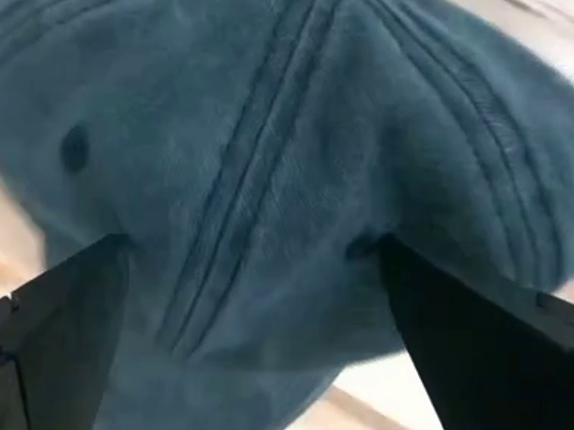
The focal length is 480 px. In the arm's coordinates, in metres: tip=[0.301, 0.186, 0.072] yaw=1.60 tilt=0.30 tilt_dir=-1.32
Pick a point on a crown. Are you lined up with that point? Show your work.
Crown: pixel (299, 137)
Spot straight below the gripper: (264, 250)
Offset right in the picture ≈ 0.006 m
Offset up in the picture ≈ 0.027 m
Picture right, in the arm's axes = (cos(yaw), sin(yaw)) = (cos(1.60), sin(1.60)) = (-0.029, 1.000)
Picture up, in the arm's axes = (-sin(yaw), cos(yaw)) = (-1.000, -0.029)
Move = offset right × picture right + offset up × picture up = 0.006 × (-0.029, 1.000) + 0.027 × (-1.000, -0.029) = (-0.027, 0.005) m
Goal = tip + move = (0.301, 0.186) + (-0.027, 0.005) = (0.274, 0.191) m
Distance to move = √((-0.027)² + 0.005²) = 0.027 m
Lined up (within 0.02 m)? 0.027 ≥ 0.02, so no
